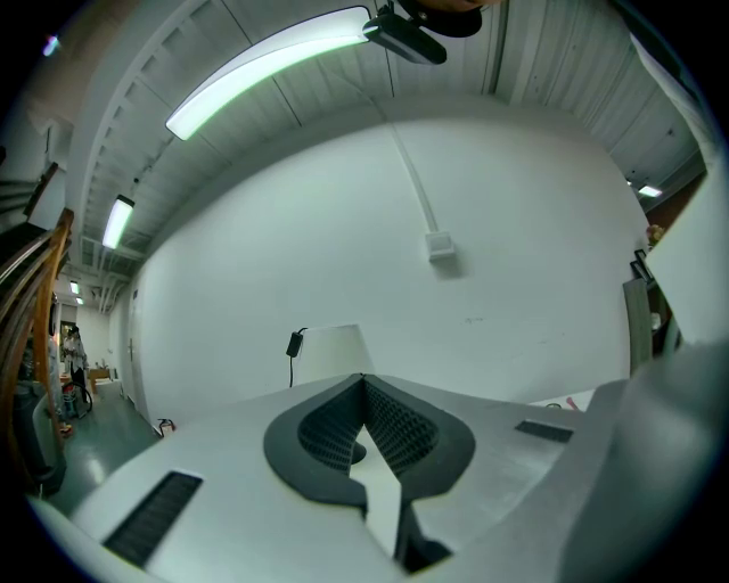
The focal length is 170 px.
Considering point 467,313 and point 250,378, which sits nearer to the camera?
point 467,313

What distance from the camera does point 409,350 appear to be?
535 millimetres

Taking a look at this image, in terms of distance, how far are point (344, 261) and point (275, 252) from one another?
1.126 ft

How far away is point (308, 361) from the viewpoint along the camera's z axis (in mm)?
362

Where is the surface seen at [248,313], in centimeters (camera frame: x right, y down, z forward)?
(-53.1, 10.5, 69.5)

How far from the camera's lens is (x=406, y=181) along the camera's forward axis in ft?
2.066

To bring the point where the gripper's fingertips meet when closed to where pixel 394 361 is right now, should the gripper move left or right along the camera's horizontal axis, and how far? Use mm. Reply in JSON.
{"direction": "right", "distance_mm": 89}

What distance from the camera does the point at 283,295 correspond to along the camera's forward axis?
66.6 centimetres

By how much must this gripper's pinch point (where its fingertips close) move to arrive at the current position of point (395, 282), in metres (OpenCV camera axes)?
(0.096, -0.080, 0.467)

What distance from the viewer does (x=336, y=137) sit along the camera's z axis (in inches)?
30.02

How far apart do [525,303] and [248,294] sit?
112.4cm

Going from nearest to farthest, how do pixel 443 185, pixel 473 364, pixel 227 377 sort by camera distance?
pixel 473 364 → pixel 443 185 → pixel 227 377

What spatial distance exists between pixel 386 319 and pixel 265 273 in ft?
1.835

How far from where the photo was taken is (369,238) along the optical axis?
24.51 inches

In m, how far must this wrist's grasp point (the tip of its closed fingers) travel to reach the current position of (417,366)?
0.483

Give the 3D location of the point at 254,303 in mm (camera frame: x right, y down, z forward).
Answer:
(-497, 57, 695)

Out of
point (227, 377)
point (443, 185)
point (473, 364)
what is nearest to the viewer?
point (473, 364)

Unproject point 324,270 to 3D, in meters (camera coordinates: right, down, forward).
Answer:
(-0.157, -0.078, 0.642)

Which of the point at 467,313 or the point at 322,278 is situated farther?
the point at 322,278

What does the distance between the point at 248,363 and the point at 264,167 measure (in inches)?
44.14

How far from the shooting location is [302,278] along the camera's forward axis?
658 millimetres

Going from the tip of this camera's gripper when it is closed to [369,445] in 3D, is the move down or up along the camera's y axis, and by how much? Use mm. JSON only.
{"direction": "down", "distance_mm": 429}

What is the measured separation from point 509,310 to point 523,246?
25.1 centimetres

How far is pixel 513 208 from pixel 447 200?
281 millimetres

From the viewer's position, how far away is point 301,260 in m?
0.672

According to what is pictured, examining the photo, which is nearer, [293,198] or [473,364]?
[473,364]

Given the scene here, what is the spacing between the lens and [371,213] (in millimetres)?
637
